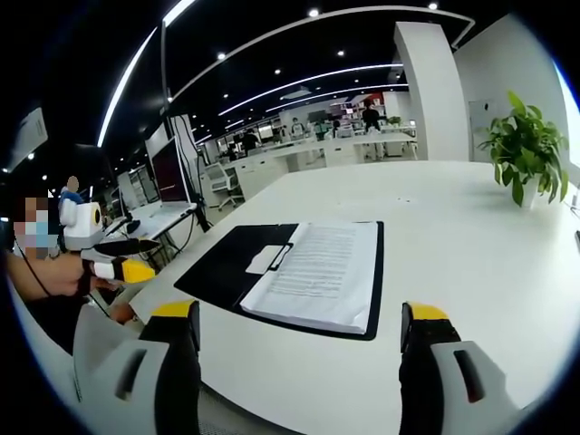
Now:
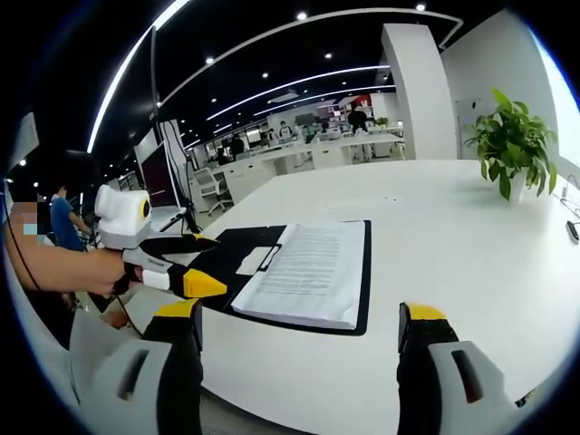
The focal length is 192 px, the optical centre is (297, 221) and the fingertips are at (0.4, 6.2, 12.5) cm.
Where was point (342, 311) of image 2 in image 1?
[353, 315]
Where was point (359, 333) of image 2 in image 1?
[369, 337]
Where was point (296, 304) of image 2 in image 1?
[306, 306]
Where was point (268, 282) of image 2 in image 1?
[279, 282]
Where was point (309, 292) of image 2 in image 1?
[320, 294]
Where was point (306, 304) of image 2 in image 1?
[317, 306]
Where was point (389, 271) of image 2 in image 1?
[400, 274]
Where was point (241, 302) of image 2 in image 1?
[250, 301]
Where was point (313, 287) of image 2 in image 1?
[324, 289]
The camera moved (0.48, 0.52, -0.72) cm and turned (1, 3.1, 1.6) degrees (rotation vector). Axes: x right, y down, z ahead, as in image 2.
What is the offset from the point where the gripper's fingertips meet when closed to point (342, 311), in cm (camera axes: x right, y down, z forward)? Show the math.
Same point in image 1: (353, 315)
Lens distortion: too large to triangulate
Estimated depth ~ 24.8 cm
Right of the camera ~ 6.4 cm
Down from the camera ~ 12.8 cm
From the fingertips = (right, down, depth) - fingertips = (6.4, 12.8, 24.8) - (0.4, 6.2, 12.5) = (6.0, 6.6, 12.3) cm
Is that point where the fingertips would close? no
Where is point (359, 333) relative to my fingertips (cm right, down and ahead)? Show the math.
Same point in image 1: (369, 337)
Lens distortion: too large to triangulate
Estimated depth ~ 22.1 cm
Right of the camera ~ 8.5 cm
Down from the camera ~ 15.3 cm
From the fingertips = (right, down, depth) - fingertips = (8.5, 15.3, 22.1) - (0.4, 6.2, 12.5) = (8.1, 9.1, 9.6) cm
Is that point where the fingertips would close? no
